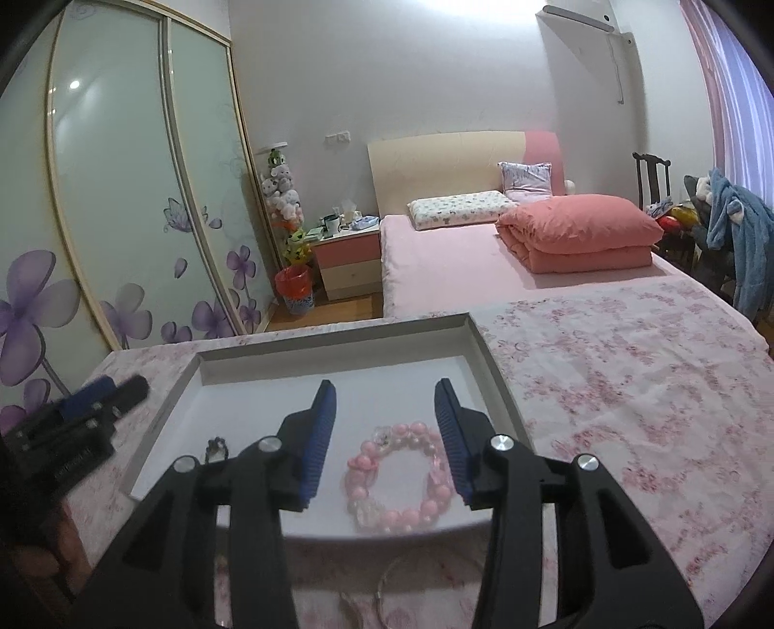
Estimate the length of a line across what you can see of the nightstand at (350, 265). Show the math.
Actual size: about 46.8 cm
Edge pixels: (343, 229), (356, 296)
Apparent size = sqrt((356 - 343)^2 + (296 - 229)^2) = 68 px
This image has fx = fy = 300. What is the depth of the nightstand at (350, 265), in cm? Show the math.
Distance = focal length * actual size / apparent size = 300 * 46.8 / 68 = 206.5 cm
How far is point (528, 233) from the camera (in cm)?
108.7
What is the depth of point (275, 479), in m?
0.067
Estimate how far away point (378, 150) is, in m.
1.855
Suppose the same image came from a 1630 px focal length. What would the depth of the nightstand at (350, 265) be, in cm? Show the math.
Distance = focal length * actual size / apparent size = 1630 * 46.8 / 68 = 1121.8 cm
